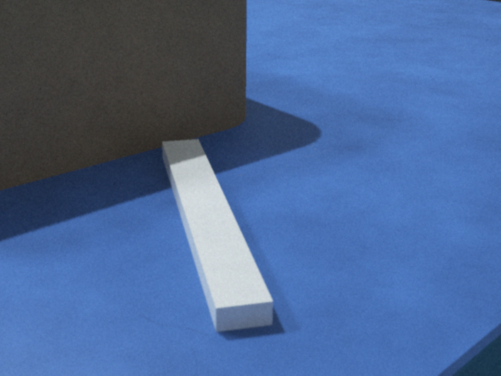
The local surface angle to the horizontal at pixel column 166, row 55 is 90°.
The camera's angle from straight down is 65°.
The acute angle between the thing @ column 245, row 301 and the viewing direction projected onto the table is 14°.
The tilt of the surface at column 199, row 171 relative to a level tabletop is 0°.
